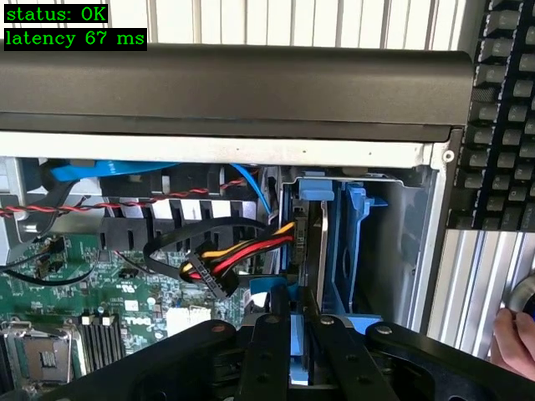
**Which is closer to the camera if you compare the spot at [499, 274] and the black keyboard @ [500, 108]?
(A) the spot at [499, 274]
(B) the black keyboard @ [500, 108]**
B

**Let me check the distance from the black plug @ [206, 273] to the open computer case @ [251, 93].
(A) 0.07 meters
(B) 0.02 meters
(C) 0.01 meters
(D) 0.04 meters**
A

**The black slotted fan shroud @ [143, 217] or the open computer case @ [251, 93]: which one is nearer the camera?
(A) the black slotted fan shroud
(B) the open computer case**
B

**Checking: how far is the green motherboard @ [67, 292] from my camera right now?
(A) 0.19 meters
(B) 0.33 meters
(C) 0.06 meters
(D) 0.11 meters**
B

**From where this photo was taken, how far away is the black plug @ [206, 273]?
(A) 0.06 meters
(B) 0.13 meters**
B

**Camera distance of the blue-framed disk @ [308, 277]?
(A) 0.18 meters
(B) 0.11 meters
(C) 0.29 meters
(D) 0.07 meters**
A

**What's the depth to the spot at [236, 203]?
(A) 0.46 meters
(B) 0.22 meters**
B

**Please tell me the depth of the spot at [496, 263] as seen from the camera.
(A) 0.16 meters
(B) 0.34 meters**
B

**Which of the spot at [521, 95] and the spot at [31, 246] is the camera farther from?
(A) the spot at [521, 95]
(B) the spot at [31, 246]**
B

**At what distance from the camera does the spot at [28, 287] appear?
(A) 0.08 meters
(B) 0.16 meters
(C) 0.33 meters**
C

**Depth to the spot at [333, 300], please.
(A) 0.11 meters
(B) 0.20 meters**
B

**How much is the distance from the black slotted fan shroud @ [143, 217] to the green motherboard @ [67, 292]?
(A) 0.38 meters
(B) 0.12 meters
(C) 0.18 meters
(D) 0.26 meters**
C

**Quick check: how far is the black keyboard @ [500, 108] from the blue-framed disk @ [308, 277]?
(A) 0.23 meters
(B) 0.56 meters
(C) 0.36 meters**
A

